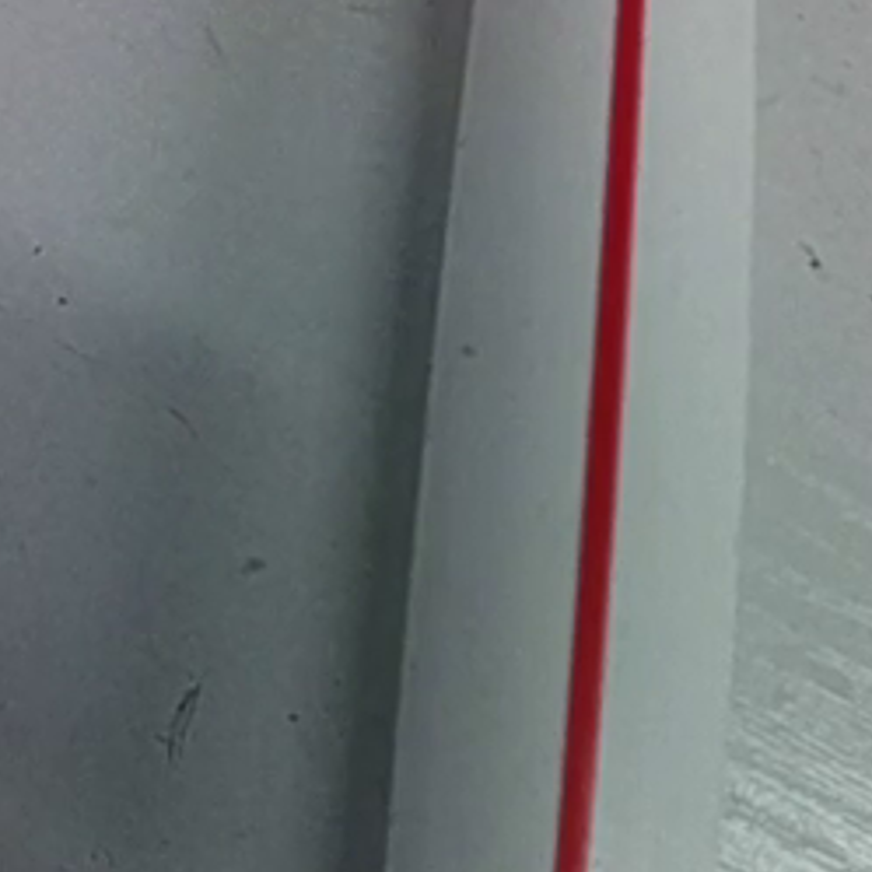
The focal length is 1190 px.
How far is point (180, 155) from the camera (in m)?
0.11
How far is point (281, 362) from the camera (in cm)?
10.5
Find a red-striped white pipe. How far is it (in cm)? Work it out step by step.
Position in the image: (558, 789)
Endpoints: (418, 566), (732, 591)
Span in the image = √((732 − 418)² + (591 − 566)²) = 315 px
Physical span ≈ 2.7 cm
Depth = focal length × physical span ÷ span in the image = 1190 × 2.7 ÷ 315 = 10.2 cm
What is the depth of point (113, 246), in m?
0.11
